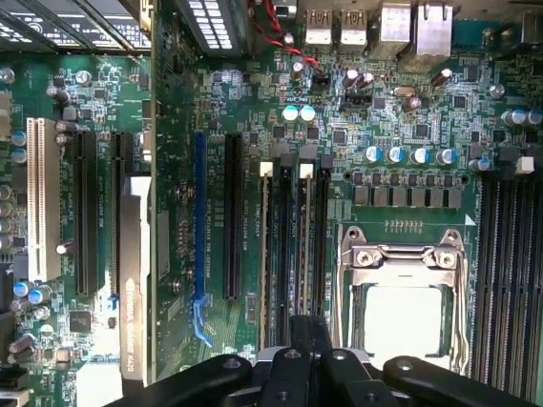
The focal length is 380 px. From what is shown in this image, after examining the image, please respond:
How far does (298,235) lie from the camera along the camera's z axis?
8.17 inches

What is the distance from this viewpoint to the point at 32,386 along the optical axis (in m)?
0.215

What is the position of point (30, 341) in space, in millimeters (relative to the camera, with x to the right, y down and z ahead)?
(-138, 79, 213)

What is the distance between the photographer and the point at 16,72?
208 millimetres

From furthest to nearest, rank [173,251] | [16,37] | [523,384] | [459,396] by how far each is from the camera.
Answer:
[523,384] → [16,37] → [173,251] → [459,396]

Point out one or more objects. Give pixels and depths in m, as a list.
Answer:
- CPU socket (404, 283): 0.205 m

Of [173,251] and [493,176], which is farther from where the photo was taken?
[493,176]

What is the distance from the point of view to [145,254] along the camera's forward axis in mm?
141

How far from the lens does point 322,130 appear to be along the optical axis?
20.8 centimetres

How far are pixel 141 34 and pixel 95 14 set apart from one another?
0.126 ft

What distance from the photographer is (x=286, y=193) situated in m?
0.205

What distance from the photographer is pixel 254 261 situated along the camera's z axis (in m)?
0.211

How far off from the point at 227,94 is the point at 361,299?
0.135m

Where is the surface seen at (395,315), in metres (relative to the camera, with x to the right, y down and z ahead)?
(0.069, 0.062, 0.205)

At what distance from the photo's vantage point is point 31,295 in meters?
0.204

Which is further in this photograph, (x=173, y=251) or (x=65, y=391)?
(x=65, y=391)

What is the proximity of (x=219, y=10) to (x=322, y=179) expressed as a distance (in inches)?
3.75

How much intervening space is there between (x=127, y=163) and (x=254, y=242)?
8.1cm
